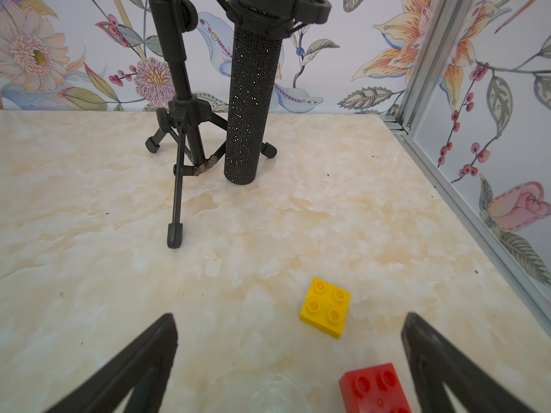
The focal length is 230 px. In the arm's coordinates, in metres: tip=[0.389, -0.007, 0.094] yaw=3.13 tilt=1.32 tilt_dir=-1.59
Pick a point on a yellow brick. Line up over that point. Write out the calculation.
Yellow brick: at (327, 298)
Where the gripper would land: (283, 386)
Offset right in the image ~ 0.033 m
Offset up in the image ~ 0.050 m
Image right, in the arm's axes = (cos(yaw), sin(yaw)) = (cos(3.13), sin(3.13)) = (-1.000, 0.012)
Image up, in the arm's axes = (-sin(yaw), cos(yaw)) = (-0.012, -1.000)
Move = offset right * image right + offset up * image up = 0.033 * (-1.000, 0.012) + 0.050 * (-0.012, -1.000) = (-0.034, -0.050) m
Goal = tip + move = (0.389, -0.007) + (-0.034, -0.050) = (0.355, -0.057) m
Length of the move = sqrt((-0.034)**2 + (-0.050)**2) = 0.060 m
Lined up before the move (within 0.02 m)? 0.060 >= 0.02, so no
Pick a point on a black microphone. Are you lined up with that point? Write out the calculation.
Black microphone: at (265, 20)
Where the gripper would land: (283, 386)
Offset right in the image ~ -0.023 m
Offset up in the image ~ 0.163 m
Image right, in the arm's axes = (cos(yaw), sin(yaw)) = (cos(3.13), sin(3.13)) = (-1.000, 0.012)
Image up, in the arm's axes = (-sin(yaw), cos(yaw)) = (-0.012, -1.000)
Move = offset right * image right + offset up * image up = -0.023 * (-1.000, 0.012) + 0.163 * (-0.012, -1.000) = (0.021, -0.163) m
Goal = tip + move = (0.389, -0.007) + (0.021, -0.163) = (0.410, -0.170) m
Length of the move = sqrt(0.021**2 + (-0.163)**2) = 0.164 m
Lined up (within 0.02 m)? 0.164 >= 0.02, so no
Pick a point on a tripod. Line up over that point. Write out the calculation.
Tripod: at (180, 22)
Where the gripper would land: (283, 386)
Offset right in the image ~ -0.094 m
Offset up in the image ~ 0.188 m
Image right, in the arm's axes = (cos(yaw), sin(yaw)) = (cos(3.13), sin(3.13)) = (-1.000, 0.012)
Image up, in the arm's axes = (-sin(yaw), cos(yaw)) = (-0.012, -1.000)
Move = offset right * image right + offset up * image up = -0.094 * (-1.000, 0.012) + 0.188 * (-0.012, -1.000) = (0.092, -0.189) m
Goal = tip + move = (0.389, -0.007) + (0.092, -0.189) = (0.481, -0.196) m
Length of the move = sqrt(0.092**2 + (-0.189)**2) = 0.210 m
Lined up before the move (within 0.02 m)? 0.210 >= 0.02, so no
